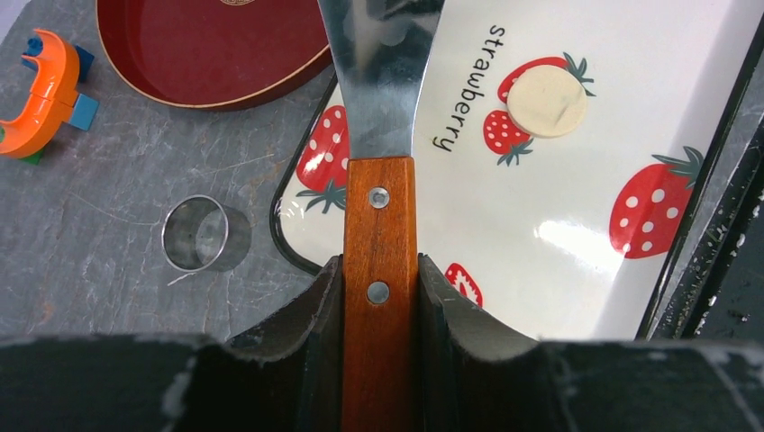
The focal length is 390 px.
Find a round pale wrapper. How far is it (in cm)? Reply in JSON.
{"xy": [548, 94], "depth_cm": 27.9}
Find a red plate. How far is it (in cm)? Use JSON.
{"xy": [208, 54], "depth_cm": 36.4}
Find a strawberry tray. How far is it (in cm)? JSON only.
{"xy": [552, 216], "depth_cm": 26.6}
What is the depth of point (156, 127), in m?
0.368
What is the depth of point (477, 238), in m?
0.275
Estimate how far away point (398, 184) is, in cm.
12.5
